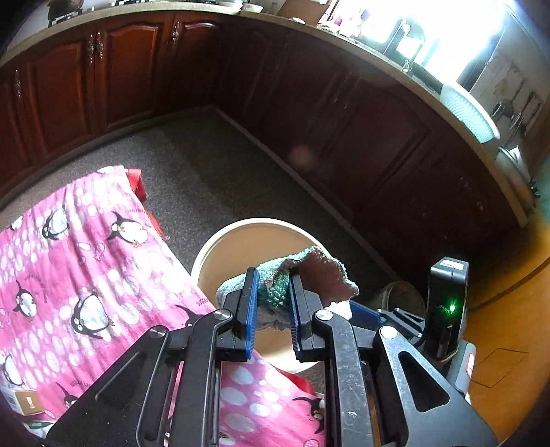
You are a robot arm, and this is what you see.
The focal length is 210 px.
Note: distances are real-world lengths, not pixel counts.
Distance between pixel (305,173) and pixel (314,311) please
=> That's roughly 108 cm.
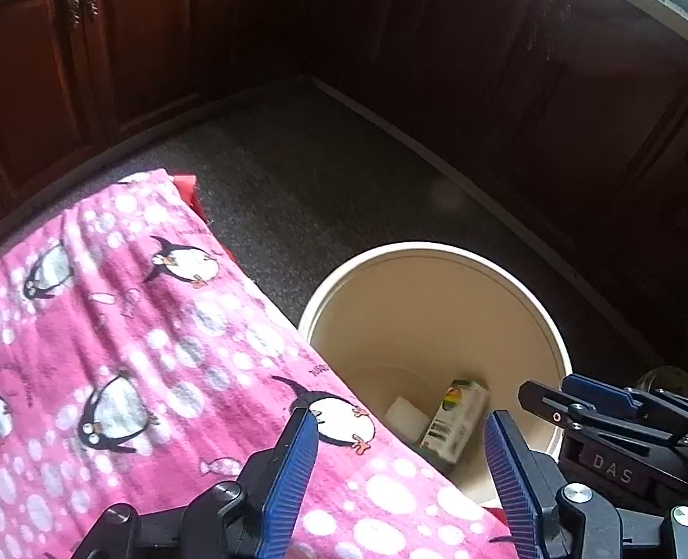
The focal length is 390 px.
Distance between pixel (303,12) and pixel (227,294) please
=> That's roughly 134 cm.
